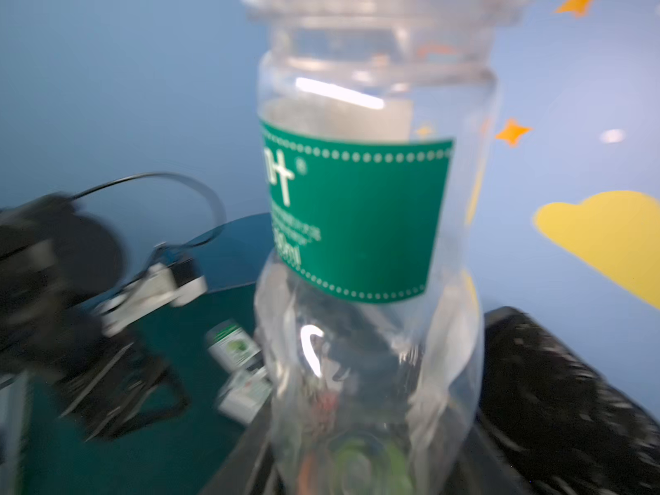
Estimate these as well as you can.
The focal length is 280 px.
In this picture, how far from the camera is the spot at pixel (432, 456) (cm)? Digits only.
6.7
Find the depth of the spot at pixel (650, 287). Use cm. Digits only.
39.4
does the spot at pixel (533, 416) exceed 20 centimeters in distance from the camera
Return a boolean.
true
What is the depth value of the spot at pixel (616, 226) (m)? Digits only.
0.414
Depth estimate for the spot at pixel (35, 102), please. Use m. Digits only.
0.496
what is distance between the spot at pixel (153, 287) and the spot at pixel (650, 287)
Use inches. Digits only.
26.5
